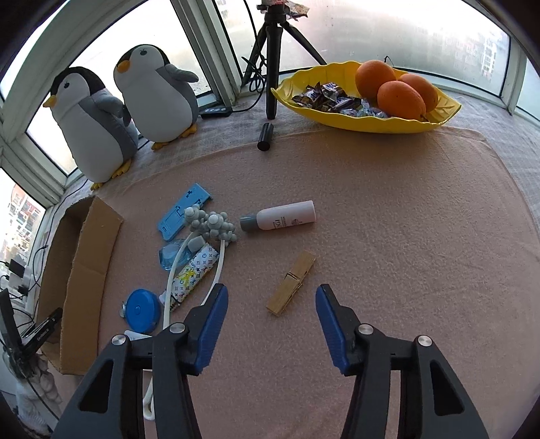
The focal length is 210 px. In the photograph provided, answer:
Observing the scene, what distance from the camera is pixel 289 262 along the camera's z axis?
0.188m

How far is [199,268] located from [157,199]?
152mm

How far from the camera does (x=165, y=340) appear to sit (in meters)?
0.066

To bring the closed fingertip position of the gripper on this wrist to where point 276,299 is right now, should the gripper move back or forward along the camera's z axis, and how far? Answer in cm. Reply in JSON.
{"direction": "forward", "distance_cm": 3.5}

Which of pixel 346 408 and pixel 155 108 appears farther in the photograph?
pixel 155 108

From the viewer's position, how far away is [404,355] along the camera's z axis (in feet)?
0.202

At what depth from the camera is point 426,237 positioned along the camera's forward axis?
16.5cm

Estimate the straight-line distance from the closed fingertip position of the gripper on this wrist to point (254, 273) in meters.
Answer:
0.064

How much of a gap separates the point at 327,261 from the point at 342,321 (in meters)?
0.102

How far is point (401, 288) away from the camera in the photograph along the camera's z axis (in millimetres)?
153

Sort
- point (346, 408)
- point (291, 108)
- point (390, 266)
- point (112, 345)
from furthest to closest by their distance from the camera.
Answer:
point (291, 108)
point (390, 266)
point (346, 408)
point (112, 345)

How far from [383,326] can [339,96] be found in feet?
1.034

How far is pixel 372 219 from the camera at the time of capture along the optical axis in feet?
0.618

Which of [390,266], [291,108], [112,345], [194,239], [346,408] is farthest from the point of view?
[291,108]

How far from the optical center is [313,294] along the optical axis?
17.1 centimetres

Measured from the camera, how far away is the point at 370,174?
0.212 m

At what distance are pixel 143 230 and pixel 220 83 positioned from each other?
0.292 meters

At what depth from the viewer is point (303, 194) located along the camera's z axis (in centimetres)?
21.9

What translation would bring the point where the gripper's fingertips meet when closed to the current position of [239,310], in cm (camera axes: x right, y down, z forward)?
(-2.9, 3.1, 4.9)

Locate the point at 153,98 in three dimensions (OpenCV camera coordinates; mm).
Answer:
(-198, -230, 254)

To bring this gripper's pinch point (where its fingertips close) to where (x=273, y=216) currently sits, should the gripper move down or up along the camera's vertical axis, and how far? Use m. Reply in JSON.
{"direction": "up", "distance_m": 0.054}

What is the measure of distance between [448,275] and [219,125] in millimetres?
396

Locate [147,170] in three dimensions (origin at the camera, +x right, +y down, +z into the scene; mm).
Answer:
(-225, -118, 322)

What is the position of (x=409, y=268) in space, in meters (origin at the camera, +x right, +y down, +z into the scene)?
(0.126, 0.030, 0.159)

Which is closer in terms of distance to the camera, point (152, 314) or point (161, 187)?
point (152, 314)

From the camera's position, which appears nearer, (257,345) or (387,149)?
(257,345)

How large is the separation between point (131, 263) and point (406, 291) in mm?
315
